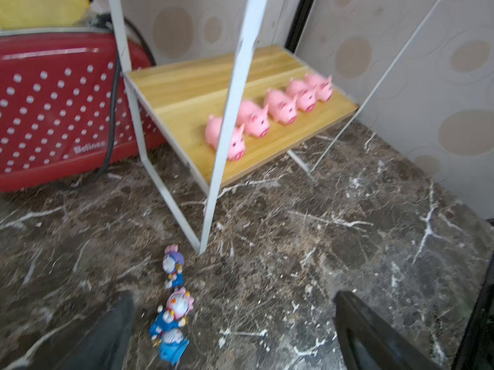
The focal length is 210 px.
Suppose the purple-hatted figurine at (174, 257) gets towed away from the pink pig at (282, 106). Which side of the purple-hatted figurine at (174, 257) is at the front, left or right?
left
If you scatter-plot the objects' pixel coordinates on matplotlib's default y-up axes without inverting them, which of the purple-hatted figurine at (174, 257) or the pink pig is plotted higher?
the purple-hatted figurine
To pass between the pink pig and the blue figurine at (174, 344) without going around either, which side of the blue figurine at (174, 344) should the fingers skim past, right or left?
right
